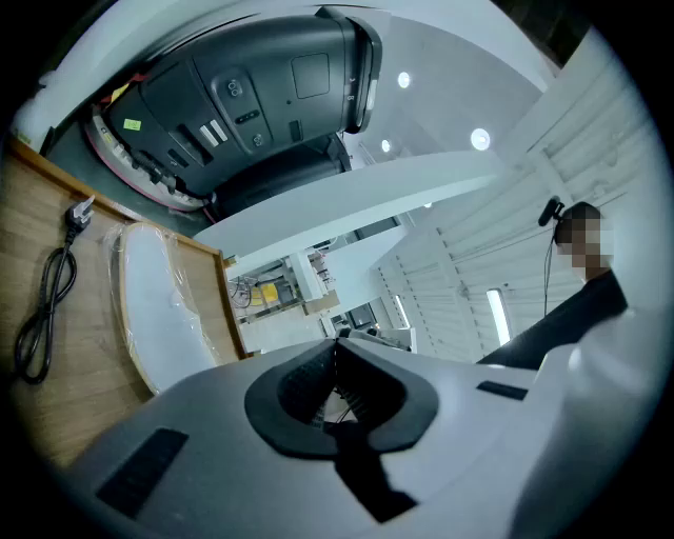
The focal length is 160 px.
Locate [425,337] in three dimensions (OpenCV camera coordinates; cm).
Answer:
(239.9, 191.8, 366.9)

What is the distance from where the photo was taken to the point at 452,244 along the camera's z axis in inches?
84.69

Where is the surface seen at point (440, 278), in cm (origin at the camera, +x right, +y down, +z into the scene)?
(196.0, 24.7, 264.0)

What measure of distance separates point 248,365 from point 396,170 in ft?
3.12

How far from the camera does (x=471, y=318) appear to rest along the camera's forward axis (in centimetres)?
216.4

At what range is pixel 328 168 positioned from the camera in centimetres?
92.4

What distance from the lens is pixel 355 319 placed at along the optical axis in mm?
5053

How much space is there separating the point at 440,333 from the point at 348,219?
12.316ft

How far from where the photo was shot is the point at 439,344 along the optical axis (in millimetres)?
3201

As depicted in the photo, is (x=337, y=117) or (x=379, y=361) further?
(x=337, y=117)

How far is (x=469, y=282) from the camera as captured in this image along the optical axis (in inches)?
81.18

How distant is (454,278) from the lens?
2.33 metres

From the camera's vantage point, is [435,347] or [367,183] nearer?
[367,183]

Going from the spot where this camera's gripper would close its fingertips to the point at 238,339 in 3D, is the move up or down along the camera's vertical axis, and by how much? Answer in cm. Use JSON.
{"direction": "down", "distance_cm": 10.8}

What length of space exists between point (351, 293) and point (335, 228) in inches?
165.82

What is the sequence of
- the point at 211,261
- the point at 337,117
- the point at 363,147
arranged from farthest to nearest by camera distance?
the point at 363,147 → the point at 337,117 → the point at 211,261

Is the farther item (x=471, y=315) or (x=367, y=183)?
(x=471, y=315)

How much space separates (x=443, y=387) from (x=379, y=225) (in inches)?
223.44

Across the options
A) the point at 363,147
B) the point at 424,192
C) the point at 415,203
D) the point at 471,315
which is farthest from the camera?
the point at 363,147

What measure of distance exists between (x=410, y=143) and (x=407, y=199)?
3.44 metres

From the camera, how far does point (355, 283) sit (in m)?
4.86

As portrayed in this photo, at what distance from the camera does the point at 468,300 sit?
7.114 ft

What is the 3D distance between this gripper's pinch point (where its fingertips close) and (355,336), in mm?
85

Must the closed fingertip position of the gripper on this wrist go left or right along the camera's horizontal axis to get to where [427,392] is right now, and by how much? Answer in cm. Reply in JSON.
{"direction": "right", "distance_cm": 2.9}

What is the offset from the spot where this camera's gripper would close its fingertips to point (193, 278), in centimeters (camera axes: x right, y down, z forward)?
(-27.6, -2.8, 13.1)

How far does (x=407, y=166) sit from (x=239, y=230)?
0.93m

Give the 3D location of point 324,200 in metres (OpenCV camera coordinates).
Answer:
(-0.048, -0.298, 0.700)
